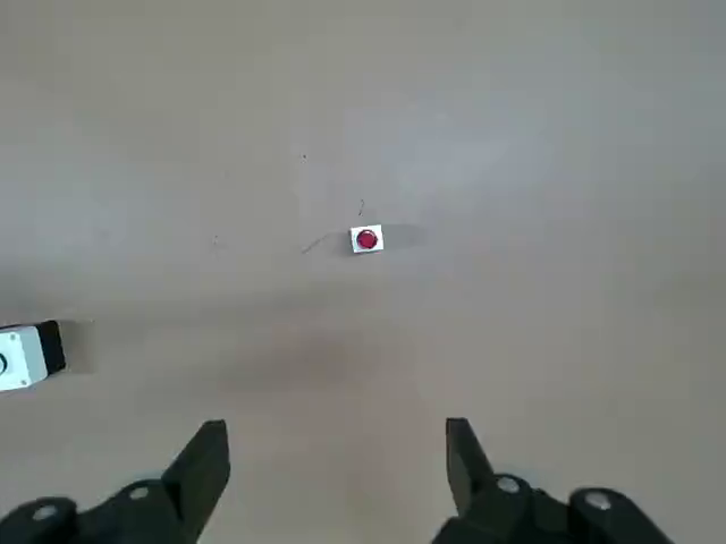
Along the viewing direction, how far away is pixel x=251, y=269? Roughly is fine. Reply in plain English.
Its depth is about 582 mm.

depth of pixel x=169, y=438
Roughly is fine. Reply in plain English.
Maybe 615 mm.

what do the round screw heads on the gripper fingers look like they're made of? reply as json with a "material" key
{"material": "metal"}

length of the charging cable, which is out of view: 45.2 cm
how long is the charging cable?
45.2 cm

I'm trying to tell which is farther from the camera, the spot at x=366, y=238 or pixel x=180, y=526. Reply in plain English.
The spot at x=366, y=238 is further.

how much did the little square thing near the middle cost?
can't tell from a photo

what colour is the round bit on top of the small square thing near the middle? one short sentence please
the round bit is red.

